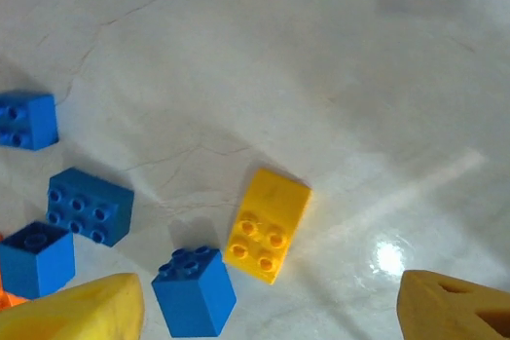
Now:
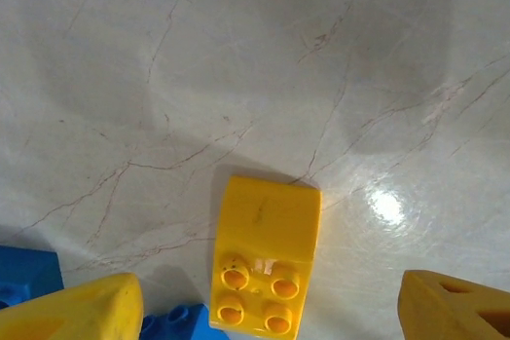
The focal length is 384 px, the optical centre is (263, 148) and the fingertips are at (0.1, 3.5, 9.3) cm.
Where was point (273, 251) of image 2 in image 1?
[274, 217]
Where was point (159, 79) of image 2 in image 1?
[231, 100]
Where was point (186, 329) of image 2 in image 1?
[206, 260]
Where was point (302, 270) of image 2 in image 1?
[288, 233]
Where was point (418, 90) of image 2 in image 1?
[380, 142]
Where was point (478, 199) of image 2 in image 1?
[407, 217]
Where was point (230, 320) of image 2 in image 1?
[237, 254]
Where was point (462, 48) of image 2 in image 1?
[409, 124]
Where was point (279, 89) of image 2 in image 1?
[300, 123]
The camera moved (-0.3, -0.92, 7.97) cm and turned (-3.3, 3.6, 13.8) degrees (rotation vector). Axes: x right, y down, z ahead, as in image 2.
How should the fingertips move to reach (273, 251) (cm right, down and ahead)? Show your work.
Match in image 1: (274, 217)
Lens distortion: small
Without the rotation = (274, 217) rotated by (3.3, -3.6, -13.8) degrees = (263, 193)
Shift in y = 193 - 251 = -58 px
Pixels from centre = 193 - 148 = 45 px
Depth = (focal length · move down - pixels from centre · move ahead) / shift = (384 · (-0.92) - 45 · 7.97) / (-58) = (-353.28 - 358.65) / (-58) = -711.93 / (-58) = 12.3 cm
Right of the camera = (x - centre x) · depth / focal length = (273 - 263) · 12.3 / 384 = 0.3 cm
Down from the camera = (y - centre y) · depth / focal length = (251 - 148) · 12.3 / 384 = 3.3 cm
Offset = (right, down, depth) - fingertips = (0.3, 3.3, 12.3) - (0.1, 3.5, 9.3) = (0.2, -0.2, 3.0) cm
Would the fingertips close on that exact spot? no
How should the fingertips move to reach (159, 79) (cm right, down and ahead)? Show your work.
Match in image 1: (231, 100)
Lens distortion: small
Without the rotation = (231, 100) rotated by (3.3, -3.6, -13.8) degrees = (193, 89)
Shift in x = 193 - 159 = 34 px
Pixels from centre = 193 - 263 = -70 px
Depth = (focal length · move right - pixels from centre · move ahead) / shift = (384 · (-0.3) - (-70) · 7.97) / 34 = (-115.2 - (-557.9)) / 34 = 442.7 / 34 = 13.0 cm
Right of the camera = (x - centre x) · depth / focal length = (159 - 263) · 13.0 / 384 = -3.5 cm
Down from the camera = (y - centre y) · depth / focal length = (79 - 148) · 13.0 / 384 = -2.3 cm
Offset = (right, down, depth) - fingertips = (-3.5, -2.3, 13.0) - (0.1, 3.5, 9.3) = (-3.6, -5.8, 3.7) cm
Would the fingertips close on that exact spot? no
